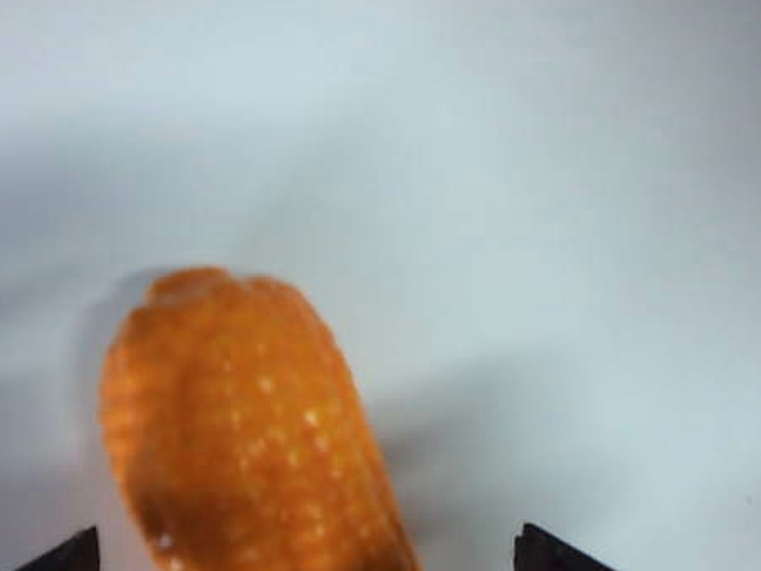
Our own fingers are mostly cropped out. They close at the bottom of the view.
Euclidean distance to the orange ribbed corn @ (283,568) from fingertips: 0.3 inches
